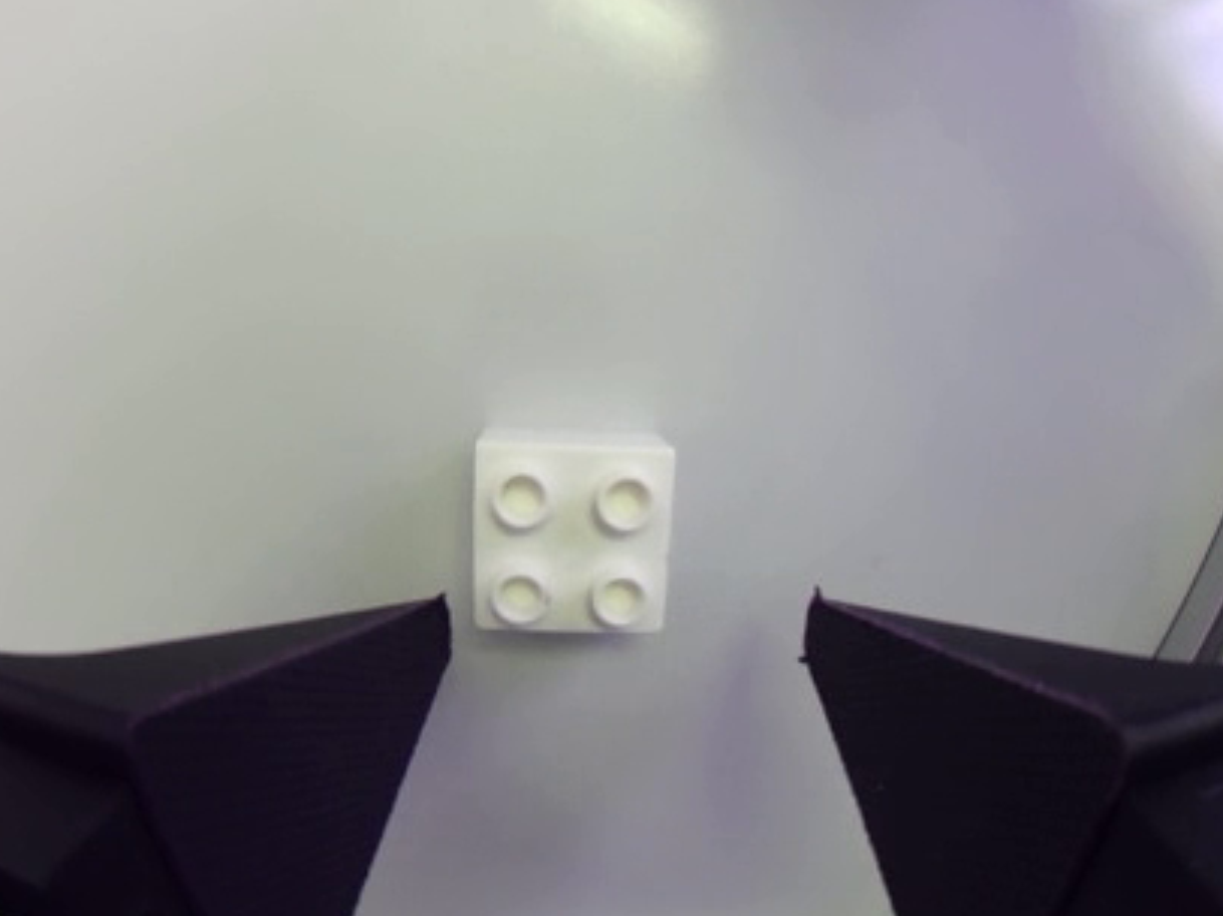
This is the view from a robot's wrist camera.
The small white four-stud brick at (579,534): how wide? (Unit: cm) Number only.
3.5
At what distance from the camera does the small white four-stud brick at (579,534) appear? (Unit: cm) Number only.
12.3
